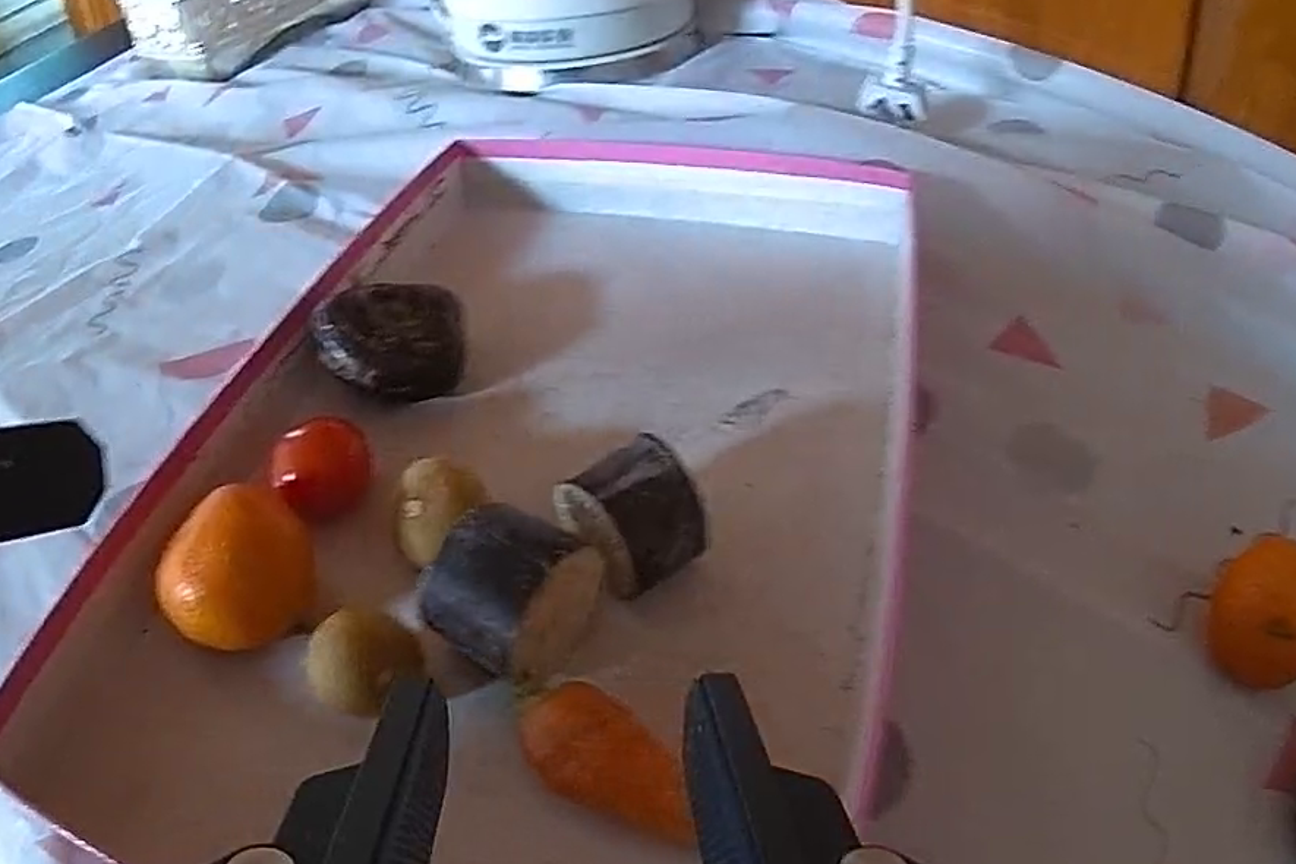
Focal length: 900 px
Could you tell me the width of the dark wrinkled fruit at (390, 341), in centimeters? 4.7 centimeters
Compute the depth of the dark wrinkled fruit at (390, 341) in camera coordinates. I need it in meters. 0.262 meters
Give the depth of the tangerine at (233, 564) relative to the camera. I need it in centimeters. 19.6 centimeters
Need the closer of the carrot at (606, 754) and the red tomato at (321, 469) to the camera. The carrot
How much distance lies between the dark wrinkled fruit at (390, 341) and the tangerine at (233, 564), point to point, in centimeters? 9.1 centimeters
